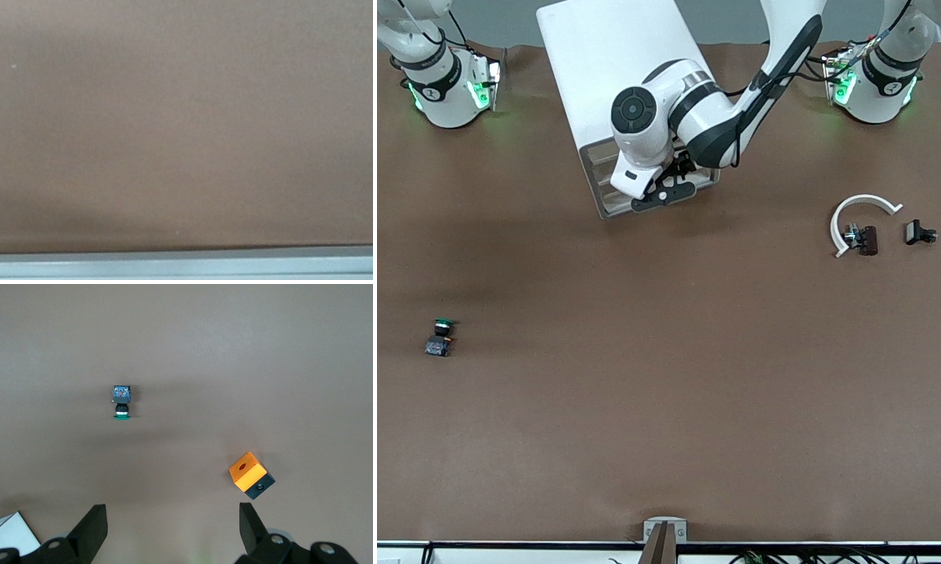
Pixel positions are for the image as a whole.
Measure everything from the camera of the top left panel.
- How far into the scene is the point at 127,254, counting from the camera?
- 23.5 cm
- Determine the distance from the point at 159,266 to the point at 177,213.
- 2.6 cm
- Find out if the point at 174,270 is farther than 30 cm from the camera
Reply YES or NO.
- NO
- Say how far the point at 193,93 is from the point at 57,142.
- 6.6 cm
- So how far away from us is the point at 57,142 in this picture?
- 22.8 cm
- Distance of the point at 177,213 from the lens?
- 23.5 cm
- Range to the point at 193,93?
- 21.9 cm
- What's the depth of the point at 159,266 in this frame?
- 22.6 cm
